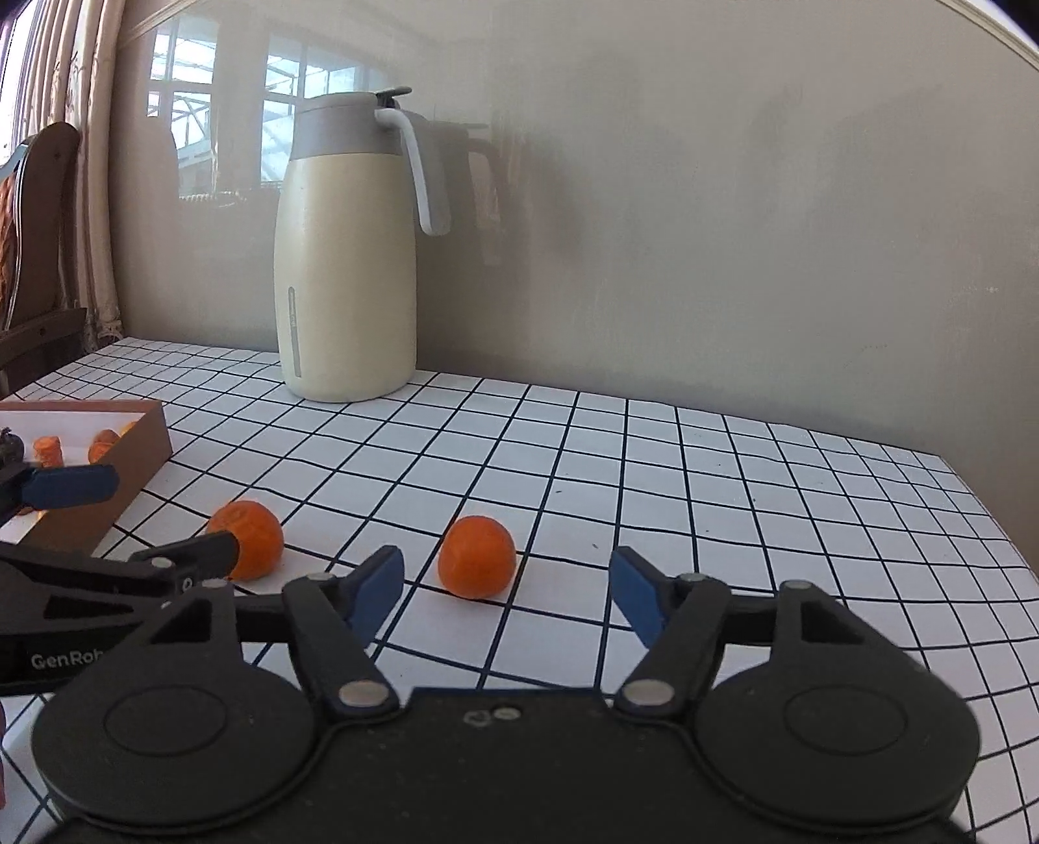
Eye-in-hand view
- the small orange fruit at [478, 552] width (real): 3.5 centimeters
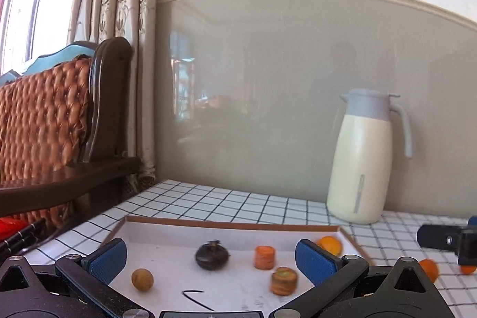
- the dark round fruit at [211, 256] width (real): 4.2 centimeters
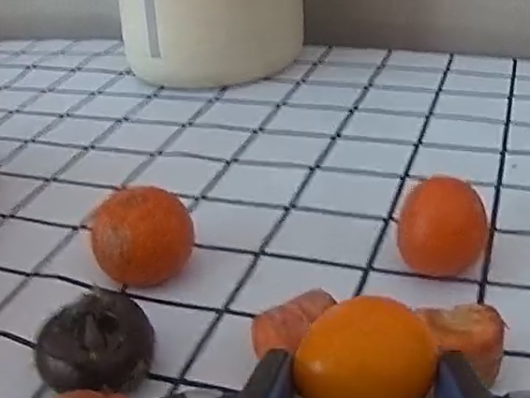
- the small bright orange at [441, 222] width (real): 3.6 centimeters
